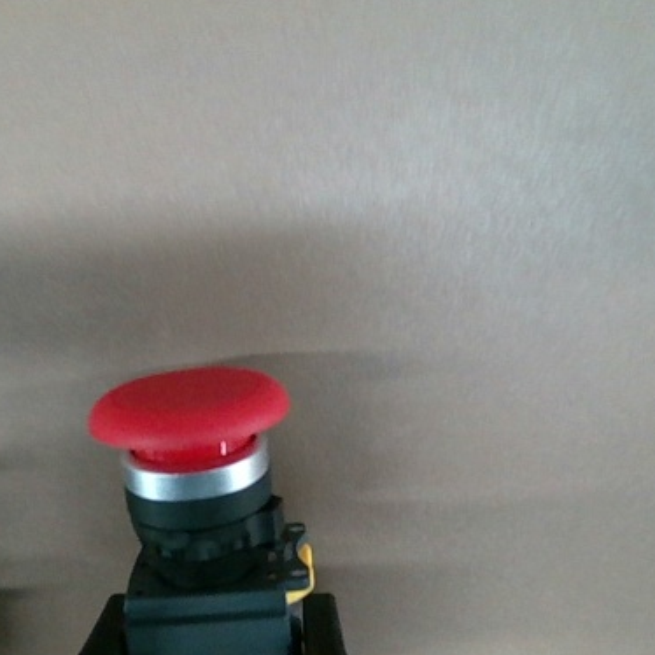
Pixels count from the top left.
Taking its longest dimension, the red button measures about 0.04m.
